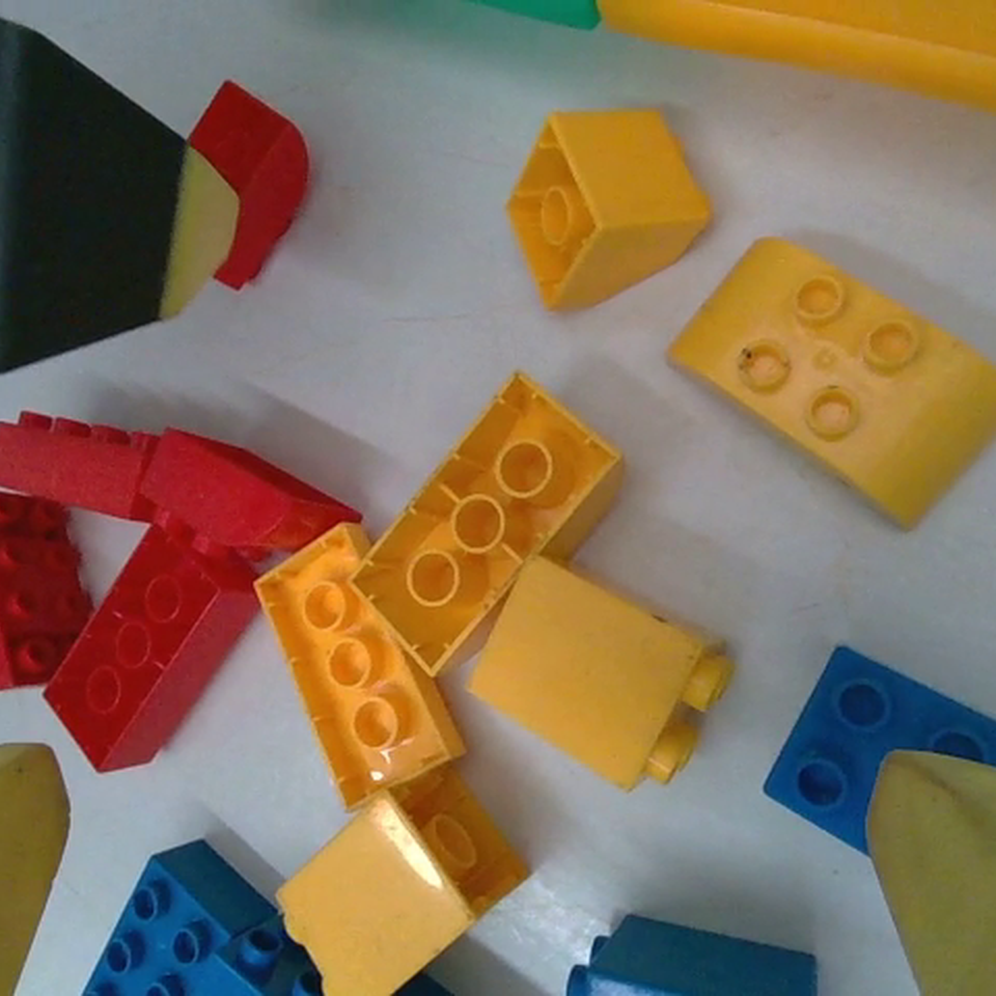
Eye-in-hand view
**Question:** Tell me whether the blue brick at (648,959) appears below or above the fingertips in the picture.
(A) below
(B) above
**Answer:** (A)

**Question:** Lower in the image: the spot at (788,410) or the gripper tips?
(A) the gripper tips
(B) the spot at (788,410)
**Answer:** (A)

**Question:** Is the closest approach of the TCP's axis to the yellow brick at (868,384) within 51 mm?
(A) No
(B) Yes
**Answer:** (A)

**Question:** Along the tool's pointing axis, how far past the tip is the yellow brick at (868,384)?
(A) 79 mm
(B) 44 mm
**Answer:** (A)

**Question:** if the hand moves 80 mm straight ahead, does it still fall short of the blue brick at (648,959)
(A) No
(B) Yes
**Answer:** (A)

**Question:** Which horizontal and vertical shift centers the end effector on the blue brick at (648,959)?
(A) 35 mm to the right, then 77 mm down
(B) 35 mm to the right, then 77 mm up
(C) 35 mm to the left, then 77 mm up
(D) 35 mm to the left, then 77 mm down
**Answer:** (A)

